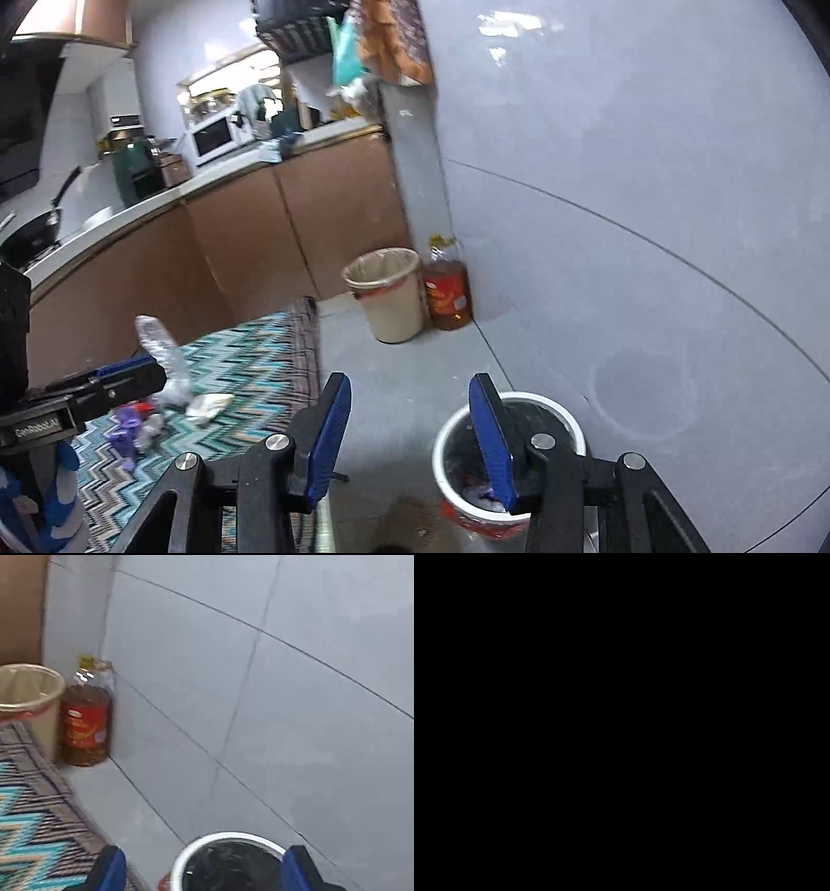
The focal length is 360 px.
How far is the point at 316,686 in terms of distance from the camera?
1.869 feet

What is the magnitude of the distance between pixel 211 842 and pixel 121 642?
2.134ft

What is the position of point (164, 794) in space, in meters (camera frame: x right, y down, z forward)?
(-0.117, 0.199, 0.983)

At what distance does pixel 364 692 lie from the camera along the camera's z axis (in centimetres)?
50.4

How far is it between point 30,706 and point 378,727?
80.3 cm

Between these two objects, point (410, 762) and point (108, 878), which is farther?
point (410, 762)

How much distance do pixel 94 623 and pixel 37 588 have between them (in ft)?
0.80

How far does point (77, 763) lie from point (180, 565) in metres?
0.70

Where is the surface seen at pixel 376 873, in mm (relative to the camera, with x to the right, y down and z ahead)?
(289, 248, 523)

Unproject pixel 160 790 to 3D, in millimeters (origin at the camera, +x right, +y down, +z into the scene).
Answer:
(-130, 190, 997)

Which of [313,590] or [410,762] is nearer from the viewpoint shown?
[410,762]

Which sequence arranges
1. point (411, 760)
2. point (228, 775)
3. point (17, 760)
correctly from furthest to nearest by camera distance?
point (228, 775) → point (411, 760) → point (17, 760)

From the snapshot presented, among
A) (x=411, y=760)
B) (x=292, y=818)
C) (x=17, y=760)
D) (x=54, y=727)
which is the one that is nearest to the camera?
(x=17, y=760)

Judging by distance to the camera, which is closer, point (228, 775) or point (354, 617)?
point (354, 617)

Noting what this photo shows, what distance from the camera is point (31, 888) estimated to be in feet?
0.84

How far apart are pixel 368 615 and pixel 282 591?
163mm

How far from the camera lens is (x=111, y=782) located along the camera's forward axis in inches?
43.33

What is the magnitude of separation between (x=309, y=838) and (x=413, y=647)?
1.271 ft

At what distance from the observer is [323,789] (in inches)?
23.22

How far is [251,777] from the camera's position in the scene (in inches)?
28.18

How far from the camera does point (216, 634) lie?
0.72m

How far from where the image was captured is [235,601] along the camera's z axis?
667mm

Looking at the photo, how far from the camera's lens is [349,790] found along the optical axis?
1.801ft
